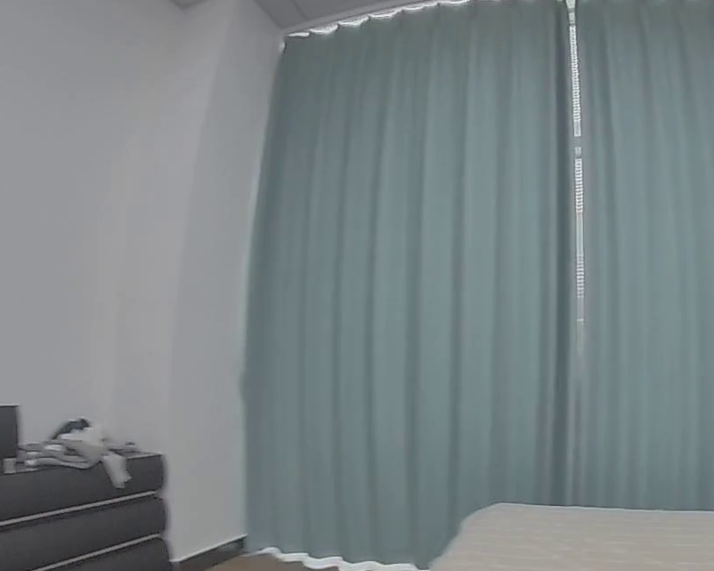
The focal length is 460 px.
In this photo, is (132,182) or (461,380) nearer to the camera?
(461,380)

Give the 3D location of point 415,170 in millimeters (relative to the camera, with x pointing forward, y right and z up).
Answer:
(2209, 254, 542)

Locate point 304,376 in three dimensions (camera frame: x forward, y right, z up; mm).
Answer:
(2214, -258, -419)

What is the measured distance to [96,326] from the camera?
2.076 metres

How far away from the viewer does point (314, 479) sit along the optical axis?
2090 millimetres

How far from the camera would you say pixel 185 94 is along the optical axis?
2.325 m

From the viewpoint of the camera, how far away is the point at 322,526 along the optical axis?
2033 mm

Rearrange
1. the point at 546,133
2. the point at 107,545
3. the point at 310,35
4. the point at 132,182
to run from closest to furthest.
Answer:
the point at 107,545, the point at 546,133, the point at 132,182, the point at 310,35

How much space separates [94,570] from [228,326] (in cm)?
122.3

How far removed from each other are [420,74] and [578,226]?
1140 millimetres

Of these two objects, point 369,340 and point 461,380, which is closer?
point 461,380

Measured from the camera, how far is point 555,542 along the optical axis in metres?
0.948

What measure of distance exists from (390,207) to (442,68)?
2.553 feet

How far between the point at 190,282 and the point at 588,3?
231.2 cm

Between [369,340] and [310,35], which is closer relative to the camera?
[369,340]

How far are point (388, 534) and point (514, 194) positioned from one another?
1.622 metres

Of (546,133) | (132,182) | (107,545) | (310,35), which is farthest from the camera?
(310,35)

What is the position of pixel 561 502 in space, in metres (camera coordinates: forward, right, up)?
(1.544, 0.781, -0.834)

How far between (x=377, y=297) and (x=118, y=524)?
141.8 cm

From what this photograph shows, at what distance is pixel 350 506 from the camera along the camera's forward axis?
1992mm

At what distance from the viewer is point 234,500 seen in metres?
2.171

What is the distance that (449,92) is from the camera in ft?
7.356

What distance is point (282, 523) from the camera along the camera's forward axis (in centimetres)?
212.1
